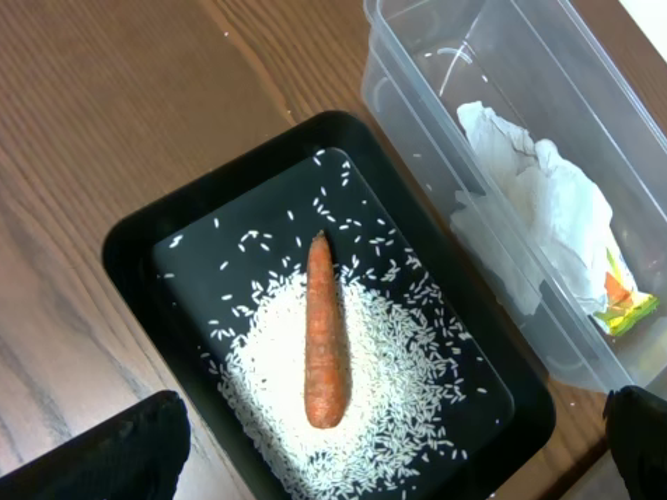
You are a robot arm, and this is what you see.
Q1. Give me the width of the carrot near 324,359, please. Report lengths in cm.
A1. The physical width of the carrot near 324,359 comes out to 2.4 cm.

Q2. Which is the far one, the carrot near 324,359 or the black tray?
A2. Out of the carrot near 324,359 and the black tray, the one further from the camera is the black tray.

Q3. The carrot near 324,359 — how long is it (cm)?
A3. Tip to tip, the carrot near 324,359 measures about 12.6 cm.

